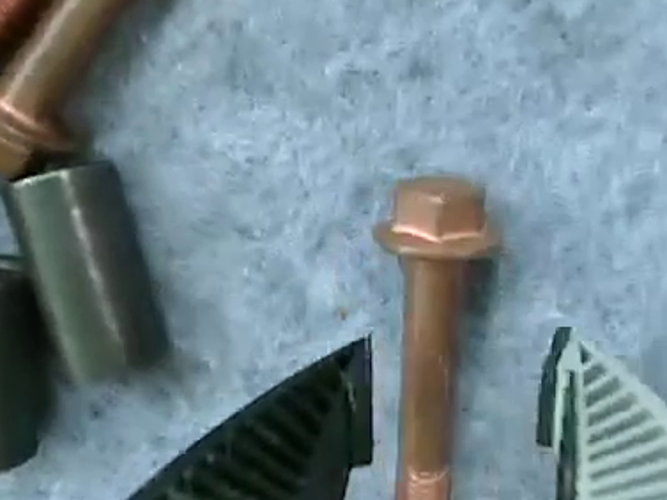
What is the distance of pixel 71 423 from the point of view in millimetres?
150

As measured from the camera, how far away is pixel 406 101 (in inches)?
5.03

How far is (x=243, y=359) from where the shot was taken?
14.2 centimetres

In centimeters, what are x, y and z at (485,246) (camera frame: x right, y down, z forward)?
(2.3, -0.1, 12.2)

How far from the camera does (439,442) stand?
0.133m

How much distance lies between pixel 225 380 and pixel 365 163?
4.6 cm

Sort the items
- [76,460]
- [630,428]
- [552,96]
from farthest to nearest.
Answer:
[76,460]
[552,96]
[630,428]

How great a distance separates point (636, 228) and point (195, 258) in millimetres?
74

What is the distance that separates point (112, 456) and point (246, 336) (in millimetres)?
35

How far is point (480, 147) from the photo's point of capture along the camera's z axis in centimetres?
12.7

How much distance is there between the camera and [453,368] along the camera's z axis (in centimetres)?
13.1

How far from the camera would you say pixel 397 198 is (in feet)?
0.409

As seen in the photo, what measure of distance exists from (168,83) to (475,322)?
64mm

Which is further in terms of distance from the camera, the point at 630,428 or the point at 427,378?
the point at 427,378

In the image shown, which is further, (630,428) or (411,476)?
(411,476)

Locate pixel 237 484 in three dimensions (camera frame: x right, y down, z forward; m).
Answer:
(-0.011, 0.028, 0.096)

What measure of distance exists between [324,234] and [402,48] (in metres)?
0.033

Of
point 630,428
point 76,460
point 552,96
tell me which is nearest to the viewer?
point 630,428

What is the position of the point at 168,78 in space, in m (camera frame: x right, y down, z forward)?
(-0.027, -0.028, 0.134)

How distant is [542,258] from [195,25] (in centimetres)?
6.8

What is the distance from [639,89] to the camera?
121mm

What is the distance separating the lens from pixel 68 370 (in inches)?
5.19
